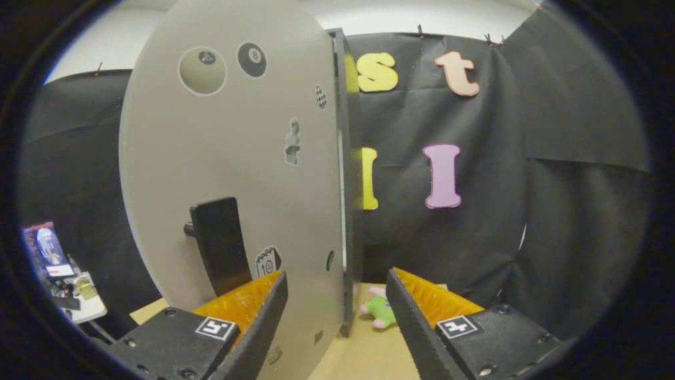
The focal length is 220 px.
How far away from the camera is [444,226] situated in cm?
87.6

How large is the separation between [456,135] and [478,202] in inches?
13.54

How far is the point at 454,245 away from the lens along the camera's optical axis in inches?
34.27

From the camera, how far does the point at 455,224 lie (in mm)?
859

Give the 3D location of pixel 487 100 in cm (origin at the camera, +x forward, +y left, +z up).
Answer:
(72.8, -67.9, 46.7)

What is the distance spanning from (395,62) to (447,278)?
4.009ft

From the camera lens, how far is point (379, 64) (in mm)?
853

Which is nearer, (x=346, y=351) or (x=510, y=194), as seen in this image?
(x=346, y=351)

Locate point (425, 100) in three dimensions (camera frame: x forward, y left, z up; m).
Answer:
(0.822, -0.383, 0.448)

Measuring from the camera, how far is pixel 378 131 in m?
0.903

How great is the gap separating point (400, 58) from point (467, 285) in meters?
1.314

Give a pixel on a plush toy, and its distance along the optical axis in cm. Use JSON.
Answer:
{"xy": [379, 309], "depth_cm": 57.4}

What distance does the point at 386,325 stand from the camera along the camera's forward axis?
53.3 centimetres

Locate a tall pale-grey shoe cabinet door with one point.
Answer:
[232, 167]

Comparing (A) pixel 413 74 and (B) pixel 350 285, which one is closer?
(B) pixel 350 285

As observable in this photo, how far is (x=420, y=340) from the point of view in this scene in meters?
0.075

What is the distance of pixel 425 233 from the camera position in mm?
904

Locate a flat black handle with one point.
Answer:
(220, 245)

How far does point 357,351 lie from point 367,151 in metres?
0.871
